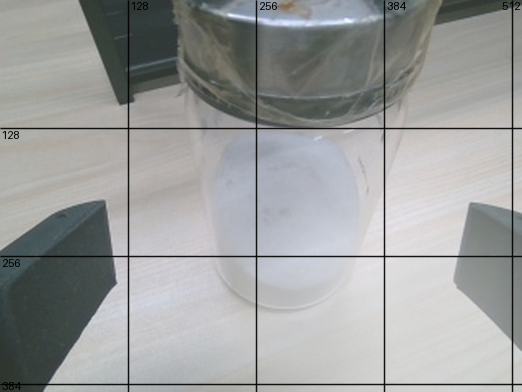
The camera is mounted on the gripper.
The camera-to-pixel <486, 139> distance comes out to 233 millimetres.
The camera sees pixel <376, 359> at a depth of 139 millimetres.
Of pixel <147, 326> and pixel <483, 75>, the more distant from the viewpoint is pixel <483, 75>.
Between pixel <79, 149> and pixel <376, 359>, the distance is 203 millimetres.
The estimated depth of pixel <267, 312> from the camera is 152 millimetres.
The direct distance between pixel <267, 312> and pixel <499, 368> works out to 92 millimetres.
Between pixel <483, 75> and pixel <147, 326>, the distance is 307 millimetres.
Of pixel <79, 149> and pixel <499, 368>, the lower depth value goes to pixel <499, 368>.
